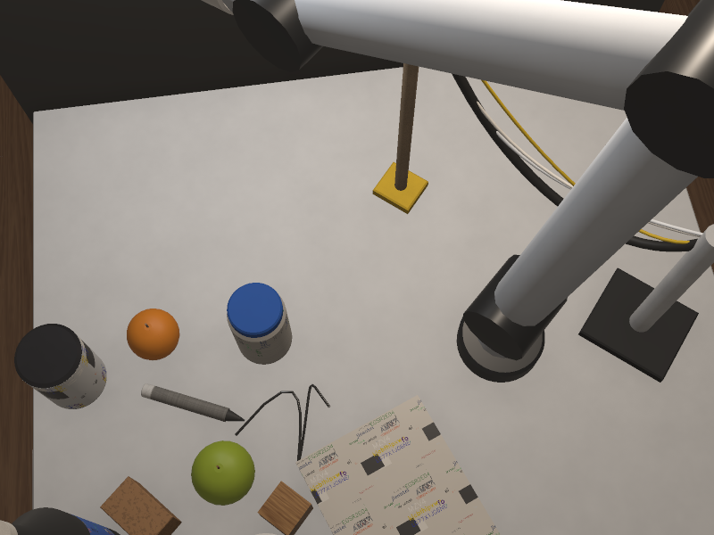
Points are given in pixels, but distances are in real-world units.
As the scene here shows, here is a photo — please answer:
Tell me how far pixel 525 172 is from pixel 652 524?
42.9 centimetres

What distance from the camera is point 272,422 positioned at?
103.8 cm

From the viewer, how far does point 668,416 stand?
1.038 metres

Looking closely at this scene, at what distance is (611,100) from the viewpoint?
530mm

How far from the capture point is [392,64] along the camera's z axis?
1.219 meters

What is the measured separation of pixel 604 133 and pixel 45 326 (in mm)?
759

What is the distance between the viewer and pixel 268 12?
0.709m

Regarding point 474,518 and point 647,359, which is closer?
point 474,518

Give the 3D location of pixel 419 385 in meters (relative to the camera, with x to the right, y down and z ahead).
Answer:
(0.075, 0.143, 1.054)

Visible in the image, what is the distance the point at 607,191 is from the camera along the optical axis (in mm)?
610

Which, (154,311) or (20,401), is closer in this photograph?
(154,311)

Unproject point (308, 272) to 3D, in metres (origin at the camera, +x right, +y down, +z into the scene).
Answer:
(-0.062, 0.006, 1.111)

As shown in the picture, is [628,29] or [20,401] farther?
[20,401]

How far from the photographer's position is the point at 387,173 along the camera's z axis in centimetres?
114.7

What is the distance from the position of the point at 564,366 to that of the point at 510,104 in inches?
14.76

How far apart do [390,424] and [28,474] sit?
1.055 m

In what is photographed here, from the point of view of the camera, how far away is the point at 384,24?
25.41 inches
